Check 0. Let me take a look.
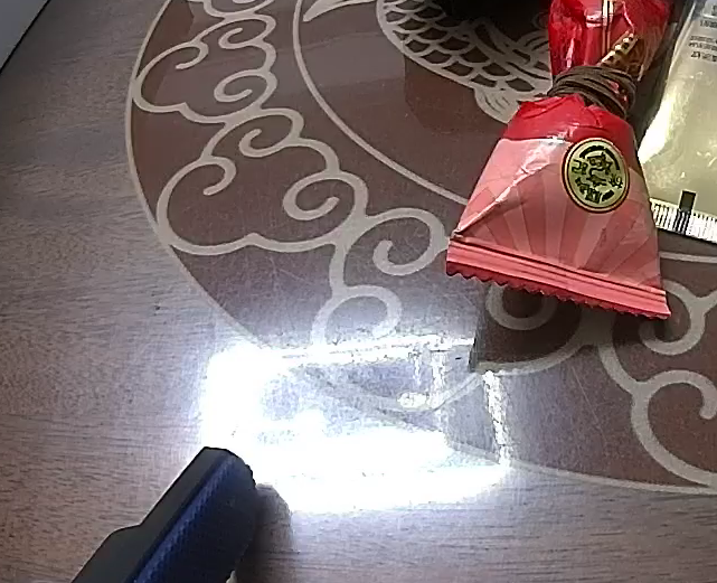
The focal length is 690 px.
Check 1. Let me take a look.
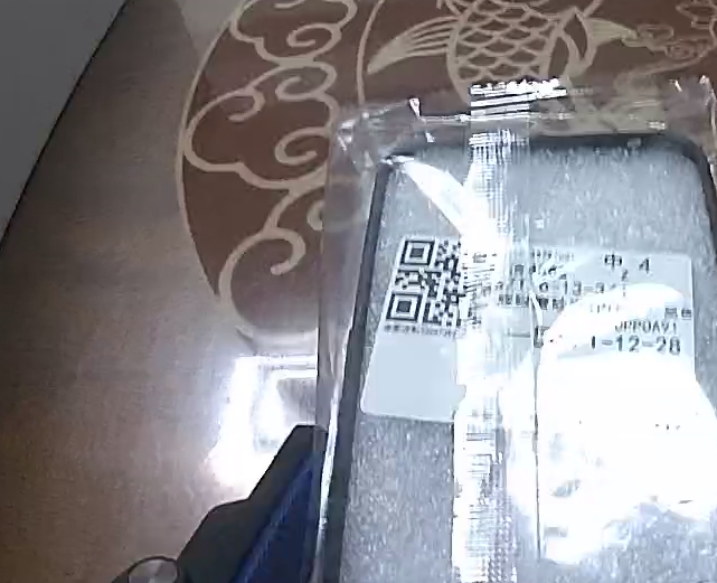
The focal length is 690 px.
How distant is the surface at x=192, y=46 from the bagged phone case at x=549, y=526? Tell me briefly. approx 19cm
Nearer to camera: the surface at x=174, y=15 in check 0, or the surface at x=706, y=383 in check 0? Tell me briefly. The surface at x=706, y=383 in check 0, by the look of it.
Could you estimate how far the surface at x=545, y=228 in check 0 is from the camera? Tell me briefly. The depth is 11cm.
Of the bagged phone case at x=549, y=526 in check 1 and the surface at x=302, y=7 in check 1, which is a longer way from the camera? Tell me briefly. The surface at x=302, y=7 in check 1, it's more distant.
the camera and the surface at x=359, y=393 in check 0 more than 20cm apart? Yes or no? No.
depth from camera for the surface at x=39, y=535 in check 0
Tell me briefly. That's 12cm.
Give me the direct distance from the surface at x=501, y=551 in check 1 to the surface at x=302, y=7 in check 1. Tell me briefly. Estimated: 18cm.
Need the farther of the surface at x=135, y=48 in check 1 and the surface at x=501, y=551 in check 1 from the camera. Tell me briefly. It's the surface at x=135, y=48 in check 1.
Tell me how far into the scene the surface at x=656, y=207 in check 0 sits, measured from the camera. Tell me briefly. Estimated at 13cm.
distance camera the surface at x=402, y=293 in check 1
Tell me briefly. The surface at x=402, y=293 in check 1 sits about 12cm away.
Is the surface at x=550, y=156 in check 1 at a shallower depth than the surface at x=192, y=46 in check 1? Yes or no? Yes.
